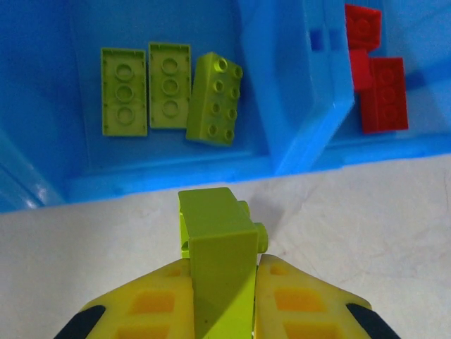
Query: Okay, and how long is the red lego at (384,102)? Tell me briefly.
Result: Around 6.2 cm long.
Query: How do the lime-green brick at (223,241) and the green brick at (170,59) compare, which is closer to the camera? Tell me briefly.
Result: The lime-green brick is closest.
Query: Please work out how wide the green brick at (170,59) is. Tell me briefly.
Result: That'd be about 3.1 cm.
Query: width check, the lime-green lego at (124,91) vs 1.4 cm: is it wider
True or false?
Result: True
Query: Distance, the green brick at (170,59) to the lime-green lego at (124,91)? Tell me briefly.
Result: 4.3 cm
Query: How long is the green brick at (170,59) please? Tell me briefly.
Result: It's about 6.5 cm long.
Query: quick check: the red lego at (384,102) or the lime-green lego at (124,91) closer to cam? Tell me briefly.
Result: The lime-green lego, by the look of it.
